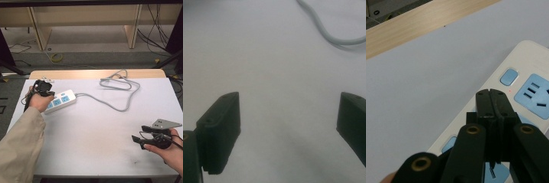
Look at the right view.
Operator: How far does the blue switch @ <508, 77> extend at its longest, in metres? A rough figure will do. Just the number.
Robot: 0.02
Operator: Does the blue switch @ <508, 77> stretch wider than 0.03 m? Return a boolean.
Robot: False
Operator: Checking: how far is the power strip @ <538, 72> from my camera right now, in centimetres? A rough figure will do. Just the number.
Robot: 16
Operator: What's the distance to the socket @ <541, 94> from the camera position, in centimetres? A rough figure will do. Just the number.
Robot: 15
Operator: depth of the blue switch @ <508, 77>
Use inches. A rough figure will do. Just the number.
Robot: 6
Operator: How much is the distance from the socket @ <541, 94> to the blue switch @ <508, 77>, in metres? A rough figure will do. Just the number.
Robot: 0.03
